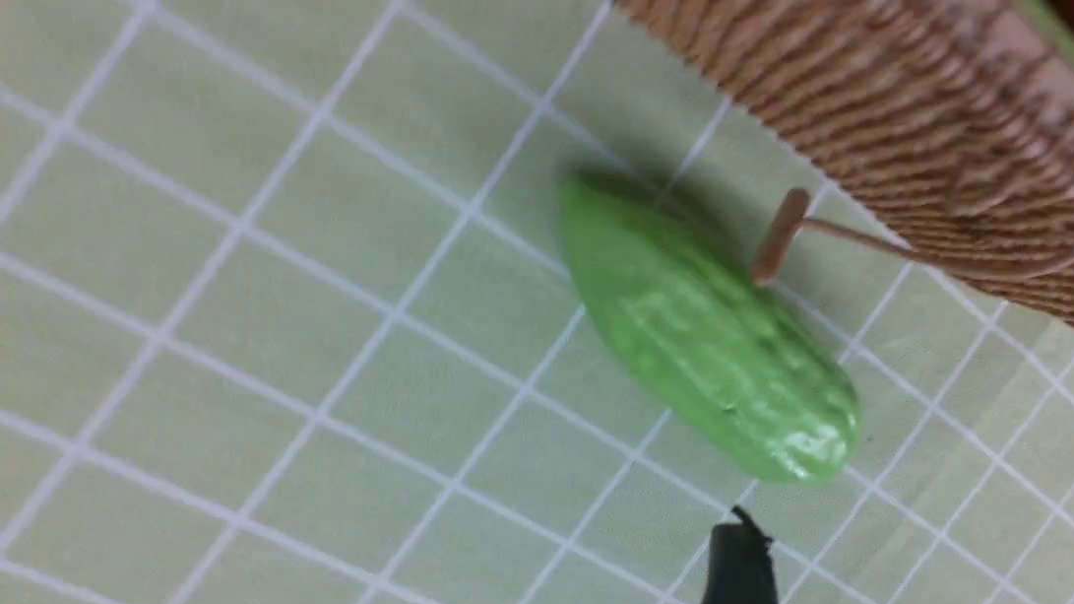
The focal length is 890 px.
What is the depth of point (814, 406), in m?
0.261
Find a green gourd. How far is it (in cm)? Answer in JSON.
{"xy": [697, 331], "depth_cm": 23.9}
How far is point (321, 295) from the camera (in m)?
0.247
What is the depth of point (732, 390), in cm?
24.8
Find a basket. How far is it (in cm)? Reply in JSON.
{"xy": [942, 100], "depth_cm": 18.2}
